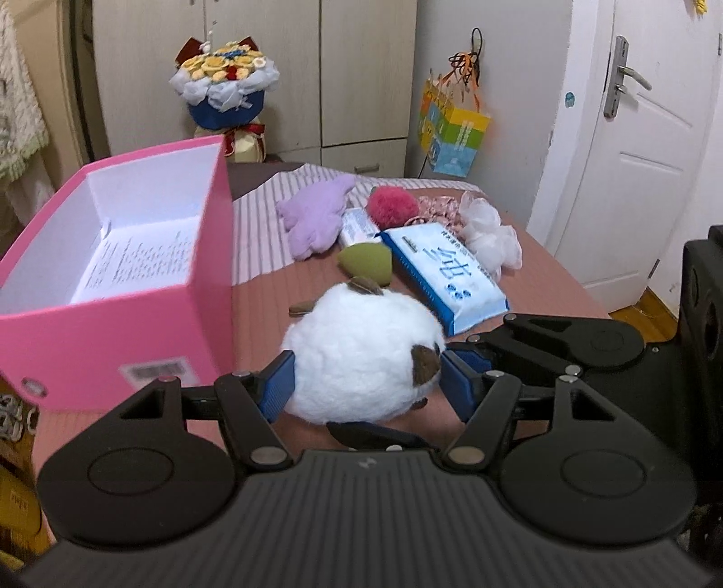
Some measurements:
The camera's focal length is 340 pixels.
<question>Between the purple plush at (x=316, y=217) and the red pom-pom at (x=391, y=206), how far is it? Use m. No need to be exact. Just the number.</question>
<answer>0.08</answer>
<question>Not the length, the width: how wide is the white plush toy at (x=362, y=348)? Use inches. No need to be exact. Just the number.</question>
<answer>3</answer>
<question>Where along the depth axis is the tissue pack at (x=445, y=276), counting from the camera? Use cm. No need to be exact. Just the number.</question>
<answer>28</answer>
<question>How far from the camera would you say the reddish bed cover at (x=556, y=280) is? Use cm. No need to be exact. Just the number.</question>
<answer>34</answer>
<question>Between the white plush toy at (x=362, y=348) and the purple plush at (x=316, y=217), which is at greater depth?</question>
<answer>purple plush</answer>
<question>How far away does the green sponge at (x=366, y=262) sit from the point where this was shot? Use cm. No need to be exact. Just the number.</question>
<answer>30</answer>
